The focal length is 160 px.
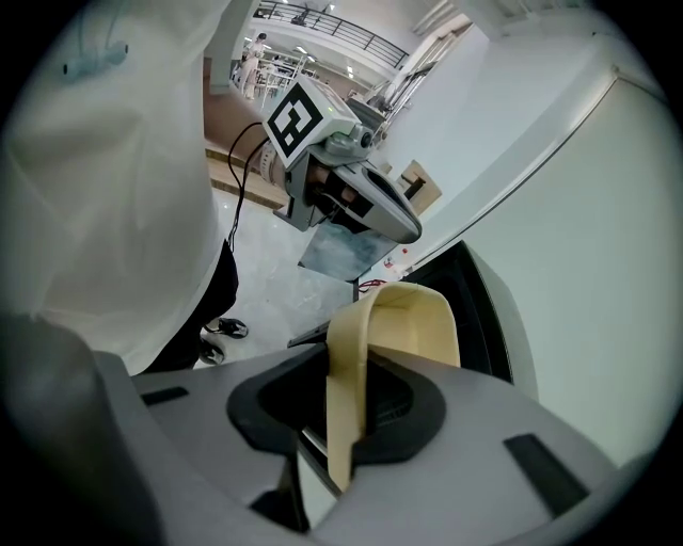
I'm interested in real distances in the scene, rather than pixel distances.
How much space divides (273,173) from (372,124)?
2.023 metres

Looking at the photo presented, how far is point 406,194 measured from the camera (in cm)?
98.6

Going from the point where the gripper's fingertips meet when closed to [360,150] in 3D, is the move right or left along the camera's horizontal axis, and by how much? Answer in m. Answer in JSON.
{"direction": "right", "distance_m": 0.027}

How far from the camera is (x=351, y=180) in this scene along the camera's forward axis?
5.06 inches

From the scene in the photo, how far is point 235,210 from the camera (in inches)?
48.31

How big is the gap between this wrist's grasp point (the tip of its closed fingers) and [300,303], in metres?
1.067

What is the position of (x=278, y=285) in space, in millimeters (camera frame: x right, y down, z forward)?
(-452, 118, 1106)

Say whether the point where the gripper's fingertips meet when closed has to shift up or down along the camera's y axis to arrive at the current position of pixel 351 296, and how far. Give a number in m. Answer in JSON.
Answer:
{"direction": "down", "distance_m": 0.187}

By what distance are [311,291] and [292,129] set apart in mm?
1144

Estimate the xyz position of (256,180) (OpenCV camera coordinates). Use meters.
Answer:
(-0.846, -0.887, 1.388)

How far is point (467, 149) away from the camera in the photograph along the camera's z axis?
0.660 m

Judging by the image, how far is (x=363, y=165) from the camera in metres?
0.157

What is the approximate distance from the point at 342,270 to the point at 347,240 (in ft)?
1.086

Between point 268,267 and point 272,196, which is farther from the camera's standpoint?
point 272,196

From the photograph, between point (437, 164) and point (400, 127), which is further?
point (400, 127)

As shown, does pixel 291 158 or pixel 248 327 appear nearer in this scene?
pixel 291 158

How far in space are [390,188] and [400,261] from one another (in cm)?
103.2

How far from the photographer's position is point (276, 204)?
1.398 meters

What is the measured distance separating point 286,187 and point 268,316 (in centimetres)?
99.4

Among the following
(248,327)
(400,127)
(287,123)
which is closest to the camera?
(287,123)

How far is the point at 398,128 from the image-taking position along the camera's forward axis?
5.456 feet

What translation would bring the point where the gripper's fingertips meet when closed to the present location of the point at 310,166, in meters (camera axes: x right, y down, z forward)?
(-0.022, -0.148, 0.027)

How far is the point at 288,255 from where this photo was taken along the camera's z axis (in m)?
1.269

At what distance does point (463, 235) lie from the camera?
847 mm

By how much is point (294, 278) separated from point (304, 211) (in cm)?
106.0

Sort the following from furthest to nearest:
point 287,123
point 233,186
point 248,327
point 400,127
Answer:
point 400,127
point 233,186
point 248,327
point 287,123

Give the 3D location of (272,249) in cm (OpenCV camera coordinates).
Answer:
(-54.8, -16.0, 122.8)
